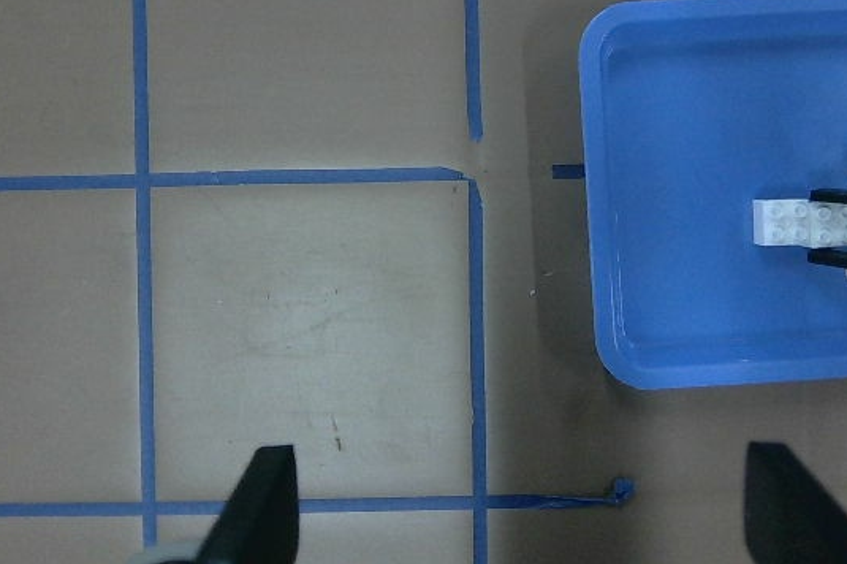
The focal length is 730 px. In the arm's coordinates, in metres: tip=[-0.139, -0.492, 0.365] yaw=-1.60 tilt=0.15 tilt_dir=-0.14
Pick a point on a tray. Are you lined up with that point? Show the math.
Tray: pixel (729, 102)
Going straight down, the gripper lands at: (482, 285)
Offset right in the image ≈ 0.181 m
Offset up in the image ≈ 0.128 m
Image right, in the arm's axes = (cos(yaw), sin(yaw)) = (cos(-1.60), sin(-1.60)) = (-0.029, -1.000)
Image up, in the arm's axes = (-sin(yaw), cos(yaw)) = (1.000, -0.029)
Move = offset right × image right + offset up × image up = 0.181 × (-0.029, -1.000) + 0.128 × (1.000, -0.029) = (0.123, -0.185) m
New position = tip + move = (-0.139, -0.492) + (0.123, -0.185) = (-0.016, -0.677) m
Length of the move = √(0.123² + (-0.185)²) = 0.222 m
Lined up (within 0.02 m)? 0.222 ≥ 0.02, so no
